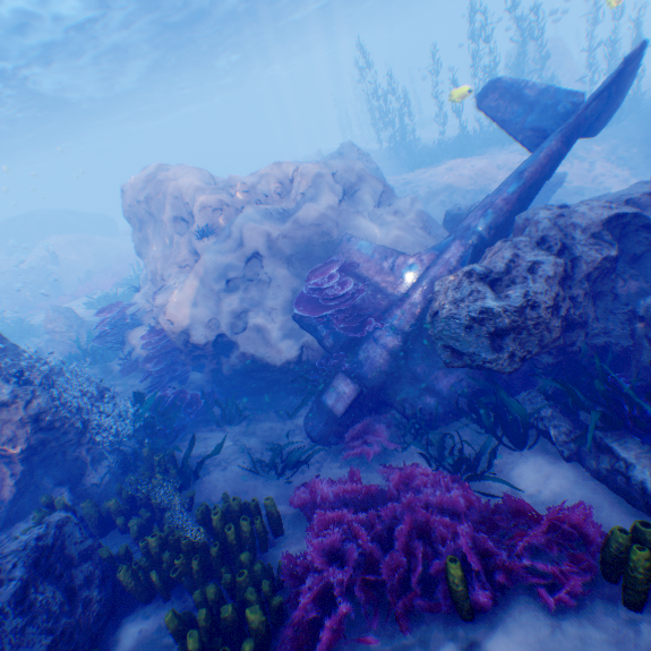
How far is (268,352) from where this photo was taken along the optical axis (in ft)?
29.8

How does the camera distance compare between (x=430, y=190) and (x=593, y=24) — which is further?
(x=593, y=24)

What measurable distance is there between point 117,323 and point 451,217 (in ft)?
36.6

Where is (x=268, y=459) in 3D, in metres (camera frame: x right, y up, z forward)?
(-1.10, -2.59, 7.11)

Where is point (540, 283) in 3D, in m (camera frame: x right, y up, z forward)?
(2.97, 0.58, 4.95)

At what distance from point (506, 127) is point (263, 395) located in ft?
31.0

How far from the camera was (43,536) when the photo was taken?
4.50m

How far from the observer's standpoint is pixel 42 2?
15.0 m

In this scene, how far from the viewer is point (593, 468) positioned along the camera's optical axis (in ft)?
15.3

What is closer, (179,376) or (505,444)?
(505,444)

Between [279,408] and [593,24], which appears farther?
[593,24]

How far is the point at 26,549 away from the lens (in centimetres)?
431

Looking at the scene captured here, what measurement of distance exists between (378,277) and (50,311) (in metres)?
15.3

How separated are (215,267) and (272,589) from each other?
7.68m

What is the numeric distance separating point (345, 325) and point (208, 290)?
4.04 metres

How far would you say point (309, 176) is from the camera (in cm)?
1025

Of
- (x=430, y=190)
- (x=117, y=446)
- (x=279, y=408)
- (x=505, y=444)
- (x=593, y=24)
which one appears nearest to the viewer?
(x=505, y=444)

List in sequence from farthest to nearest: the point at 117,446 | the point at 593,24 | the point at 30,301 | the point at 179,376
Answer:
the point at 30,301 → the point at 593,24 → the point at 179,376 → the point at 117,446

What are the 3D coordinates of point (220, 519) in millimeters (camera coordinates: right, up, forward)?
(-1406, -2589, 4920)

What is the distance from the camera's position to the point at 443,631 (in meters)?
3.40

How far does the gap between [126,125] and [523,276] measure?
61.8 meters

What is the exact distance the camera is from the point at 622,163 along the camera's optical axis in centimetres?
1549

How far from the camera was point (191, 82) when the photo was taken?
132 ft
